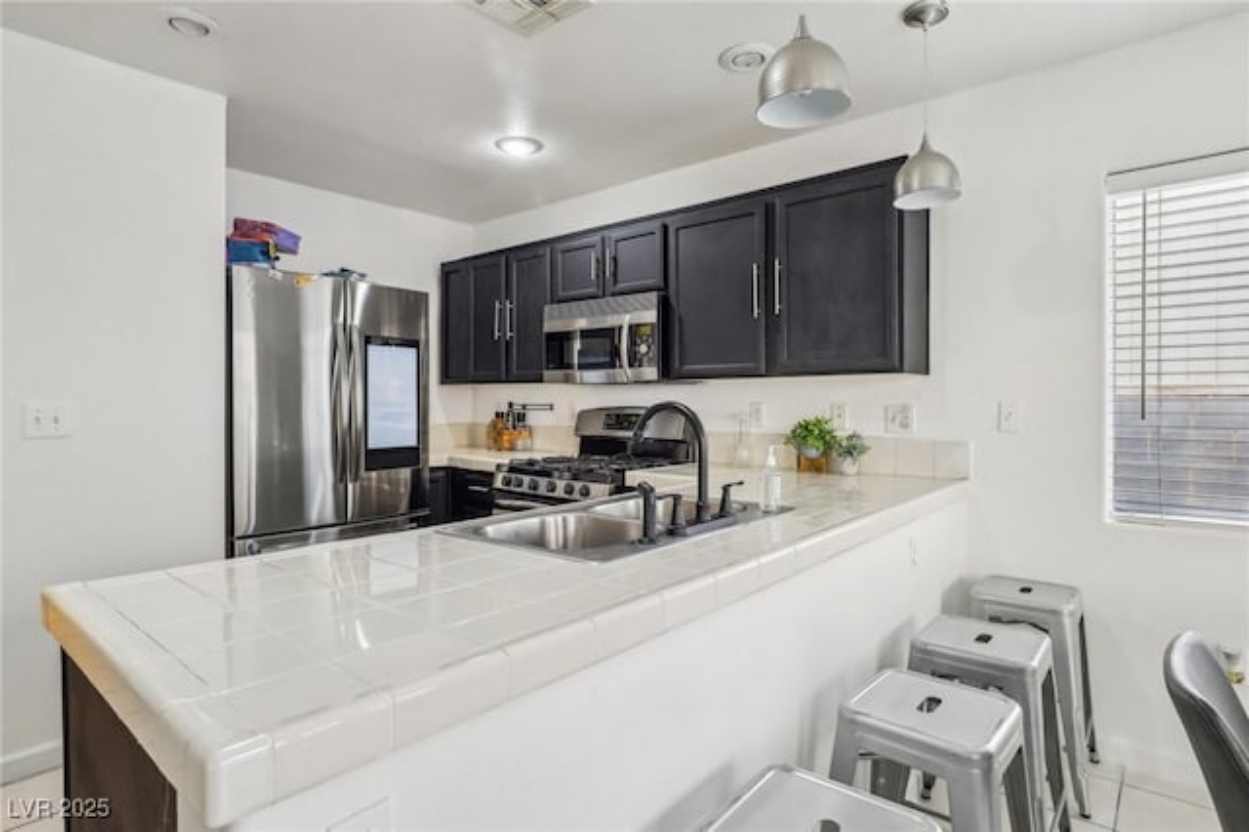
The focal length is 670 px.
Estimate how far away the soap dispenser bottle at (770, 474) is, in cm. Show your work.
Edge pixels: (771, 445), (771, 512)
Actual size ≈ 19.1 cm
Size in the image = 512 - 445 = 67 px
Distance from the camera = focal length · actual size / size in the image = 670 · 19.1 / 67 = 191.0 cm
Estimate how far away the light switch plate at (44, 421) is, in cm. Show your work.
Edge pixels: (23, 421), (70, 421)
Actual size ≈ 16.7 cm
Size in the image = 70 - 23 = 47 px
Distance from the camera = focal length · actual size / size in the image = 670 · 16.7 / 47 = 238.1 cm
